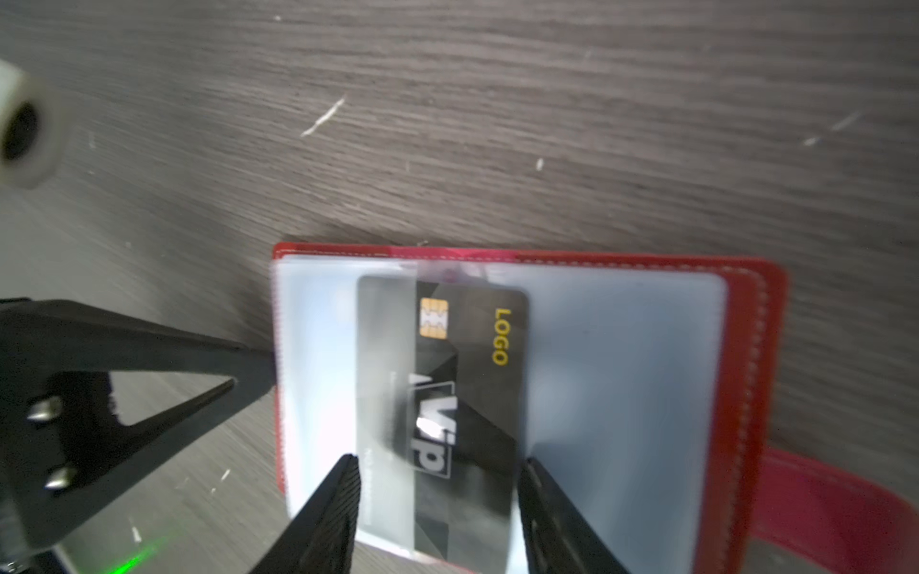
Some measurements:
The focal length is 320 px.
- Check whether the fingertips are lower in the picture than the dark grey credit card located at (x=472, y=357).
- yes
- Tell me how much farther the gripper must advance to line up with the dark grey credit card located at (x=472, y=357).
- about 1 centimetre
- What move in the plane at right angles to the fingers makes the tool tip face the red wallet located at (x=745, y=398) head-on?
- right: 7 centimetres, then up: 3 centimetres
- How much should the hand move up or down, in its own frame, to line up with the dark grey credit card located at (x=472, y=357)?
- up: 3 centimetres
